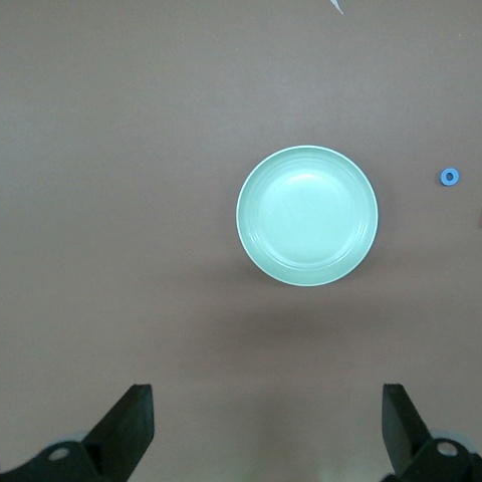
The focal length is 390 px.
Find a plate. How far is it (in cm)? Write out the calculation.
Position in the image: (306, 205)
Opposite edges: (236, 215), (377, 215)
Apparent size = 377 − 236 = 141 px
True size ≈ 19.7 cm
Distance = focal length × true size ÷ apparent size = 390 × 19.7 ÷ 141 = 54.5 cm
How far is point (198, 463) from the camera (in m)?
0.65
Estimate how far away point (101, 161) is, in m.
0.56
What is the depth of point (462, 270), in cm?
57.9
